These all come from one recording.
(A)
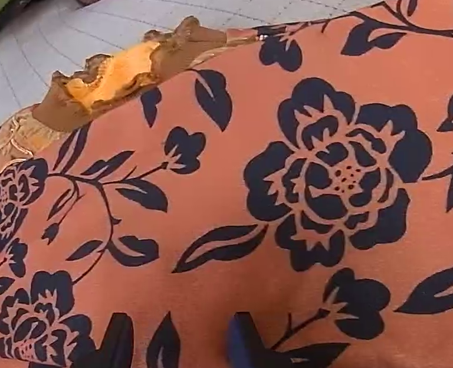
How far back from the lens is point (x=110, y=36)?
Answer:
31.4 cm
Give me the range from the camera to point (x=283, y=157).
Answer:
14.2 cm
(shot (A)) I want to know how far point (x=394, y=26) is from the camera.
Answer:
14.2 cm
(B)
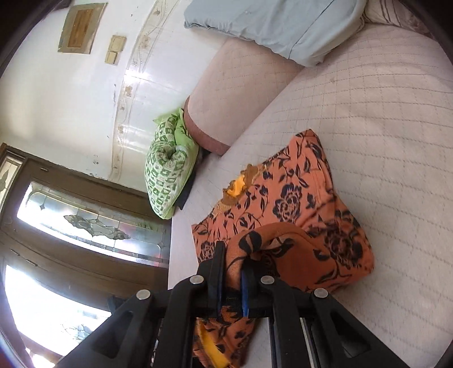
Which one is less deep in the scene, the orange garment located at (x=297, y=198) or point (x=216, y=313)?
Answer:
point (x=216, y=313)
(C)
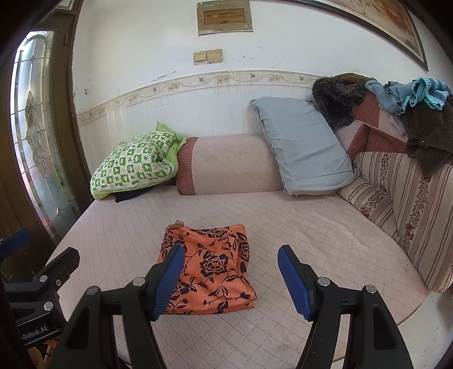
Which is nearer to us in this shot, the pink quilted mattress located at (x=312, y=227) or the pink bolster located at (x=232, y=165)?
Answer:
the pink quilted mattress
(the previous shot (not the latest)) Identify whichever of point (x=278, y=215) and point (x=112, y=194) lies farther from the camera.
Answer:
point (x=112, y=194)
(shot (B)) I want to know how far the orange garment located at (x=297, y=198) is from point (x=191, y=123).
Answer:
55.4 cm
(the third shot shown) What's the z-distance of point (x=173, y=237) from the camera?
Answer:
46.5 cm
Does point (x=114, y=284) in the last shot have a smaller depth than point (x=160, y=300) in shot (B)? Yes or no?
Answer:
no
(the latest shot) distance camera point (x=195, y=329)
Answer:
28.7 cm
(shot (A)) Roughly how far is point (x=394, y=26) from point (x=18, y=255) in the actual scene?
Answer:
22.0 cm
